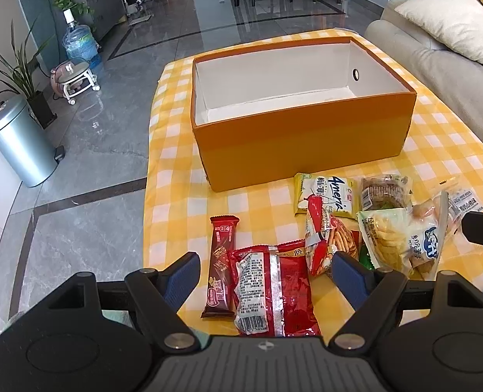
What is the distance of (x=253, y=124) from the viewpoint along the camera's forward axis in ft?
1.03

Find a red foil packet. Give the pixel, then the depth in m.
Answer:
[275,293], 0.257 m

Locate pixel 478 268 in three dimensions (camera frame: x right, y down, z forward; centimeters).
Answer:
(27.8, 8.9, 25.3)

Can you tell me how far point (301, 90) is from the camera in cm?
50.9

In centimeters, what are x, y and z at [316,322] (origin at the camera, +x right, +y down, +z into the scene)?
(6.8, 11.9, 24.7)

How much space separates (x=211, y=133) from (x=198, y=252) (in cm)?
13.9

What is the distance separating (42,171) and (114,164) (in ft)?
1.33

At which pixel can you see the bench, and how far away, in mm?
(454, 145), 379 mm

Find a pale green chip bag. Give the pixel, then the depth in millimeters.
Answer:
[399, 243], 244 millimeters

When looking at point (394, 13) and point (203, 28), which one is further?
point (203, 28)

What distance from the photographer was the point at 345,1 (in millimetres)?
2244

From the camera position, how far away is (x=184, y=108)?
0.54 m

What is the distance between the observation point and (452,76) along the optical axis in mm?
562

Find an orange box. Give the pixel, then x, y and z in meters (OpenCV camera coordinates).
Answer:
(302,145), at (0.075, -0.062, 0.347)

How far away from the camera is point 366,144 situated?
1.181 feet

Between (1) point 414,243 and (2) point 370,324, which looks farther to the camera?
(1) point 414,243

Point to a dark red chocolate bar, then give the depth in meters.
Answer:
(221,266), 0.305 meters

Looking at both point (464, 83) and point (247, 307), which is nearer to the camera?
point (247, 307)

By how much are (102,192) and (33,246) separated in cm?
36.9

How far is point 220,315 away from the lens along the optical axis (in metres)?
0.28

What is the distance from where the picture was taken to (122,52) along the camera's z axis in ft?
6.82

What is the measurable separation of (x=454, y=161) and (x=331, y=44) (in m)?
0.29
